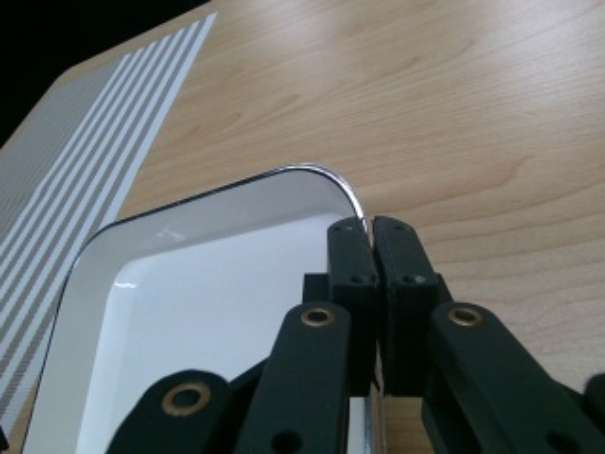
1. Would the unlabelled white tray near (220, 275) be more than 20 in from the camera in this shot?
No
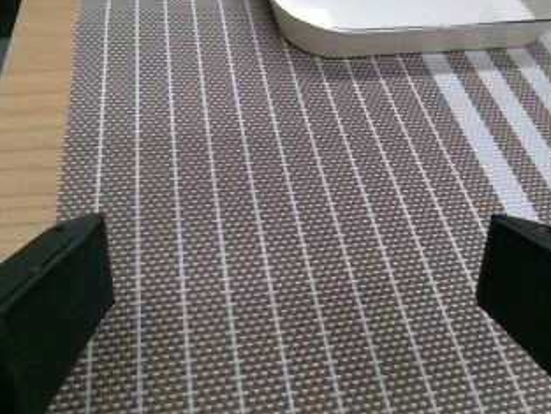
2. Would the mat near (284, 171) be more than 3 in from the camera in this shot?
Yes
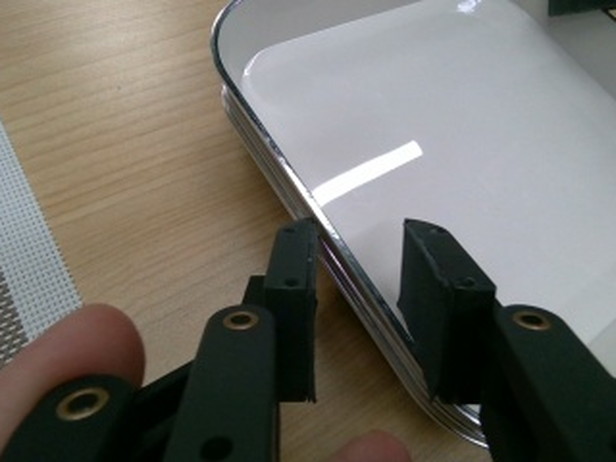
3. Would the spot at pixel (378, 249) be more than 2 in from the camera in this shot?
Yes
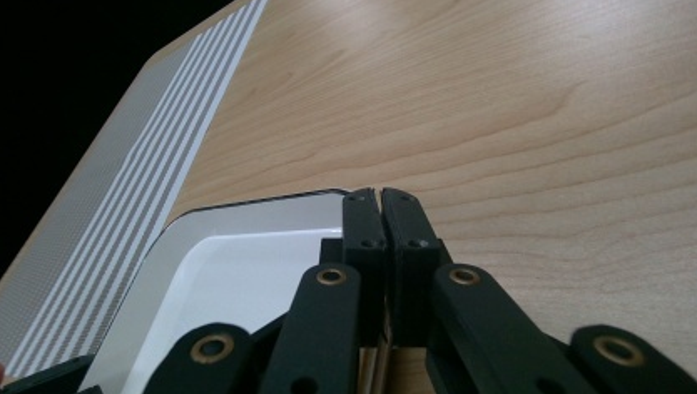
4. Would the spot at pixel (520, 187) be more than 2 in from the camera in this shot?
Yes
